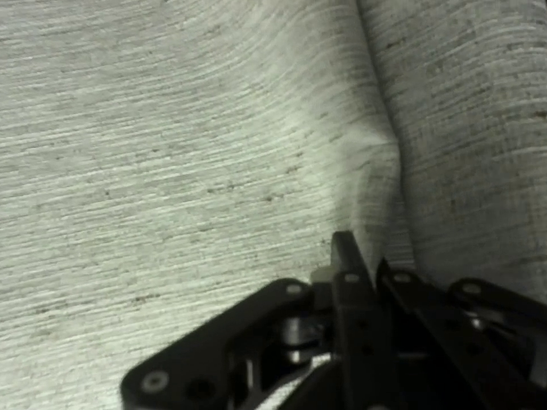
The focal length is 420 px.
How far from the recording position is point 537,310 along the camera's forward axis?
4.26 inches

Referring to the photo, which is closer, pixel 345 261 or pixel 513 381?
pixel 513 381

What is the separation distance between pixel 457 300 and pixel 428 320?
2.4cm

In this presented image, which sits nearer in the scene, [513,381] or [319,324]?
[513,381]

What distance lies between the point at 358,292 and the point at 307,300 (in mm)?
15

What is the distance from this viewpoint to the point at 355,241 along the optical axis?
0.502 ft

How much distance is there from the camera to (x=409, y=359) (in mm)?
95

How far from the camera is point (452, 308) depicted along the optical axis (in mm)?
104

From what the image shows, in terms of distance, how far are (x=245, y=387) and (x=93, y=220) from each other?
4.87 inches

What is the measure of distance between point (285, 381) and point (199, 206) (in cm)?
9.6

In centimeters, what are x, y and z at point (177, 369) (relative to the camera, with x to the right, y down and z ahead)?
(-2.1, 3.5, 8.9)

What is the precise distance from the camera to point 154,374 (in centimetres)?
8.8

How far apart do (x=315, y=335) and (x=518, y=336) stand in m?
0.053

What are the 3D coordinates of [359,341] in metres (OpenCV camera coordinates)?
(0.019, 0.030, 0.091)

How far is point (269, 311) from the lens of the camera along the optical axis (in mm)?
109

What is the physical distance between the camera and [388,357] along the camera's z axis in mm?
86

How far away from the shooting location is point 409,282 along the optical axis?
0.124 metres

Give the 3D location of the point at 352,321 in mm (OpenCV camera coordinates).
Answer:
(19, 27, 98)

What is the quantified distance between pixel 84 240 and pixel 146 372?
12.0 centimetres

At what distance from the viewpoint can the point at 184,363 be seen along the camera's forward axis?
0.091 m
